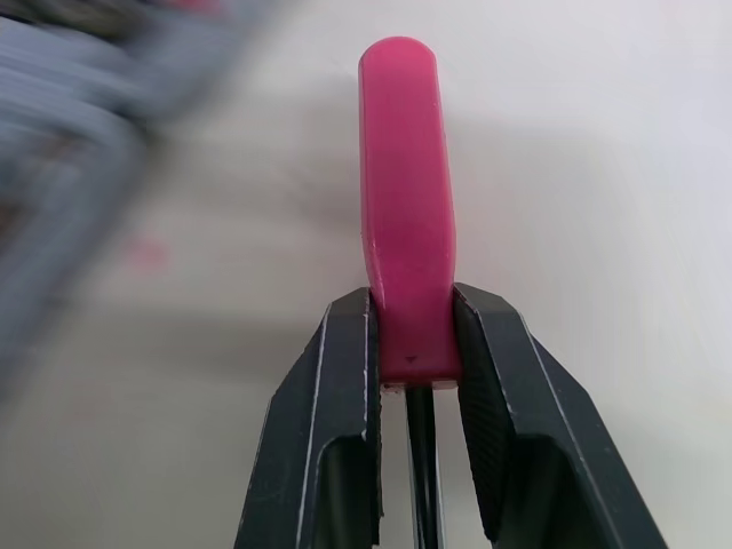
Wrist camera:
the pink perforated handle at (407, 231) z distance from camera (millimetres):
91
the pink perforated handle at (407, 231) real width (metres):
0.019
